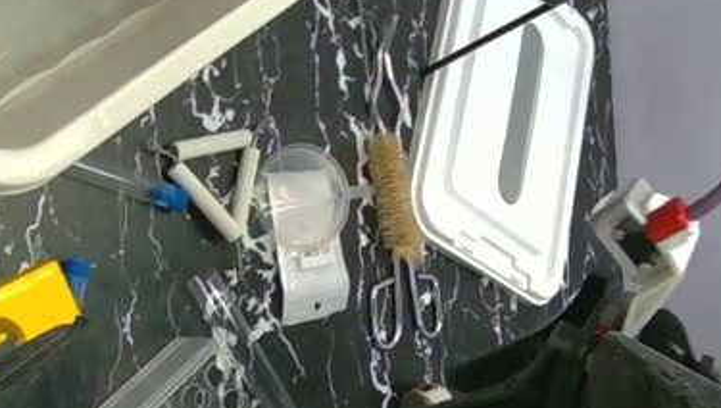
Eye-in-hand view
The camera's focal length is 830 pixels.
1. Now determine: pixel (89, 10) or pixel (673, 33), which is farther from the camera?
pixel (673, 33)
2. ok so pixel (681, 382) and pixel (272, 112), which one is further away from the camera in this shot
pixel (272, 112)
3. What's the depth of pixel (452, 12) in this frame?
66.3 centimetres
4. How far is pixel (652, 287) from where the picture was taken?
38.9 centimetres
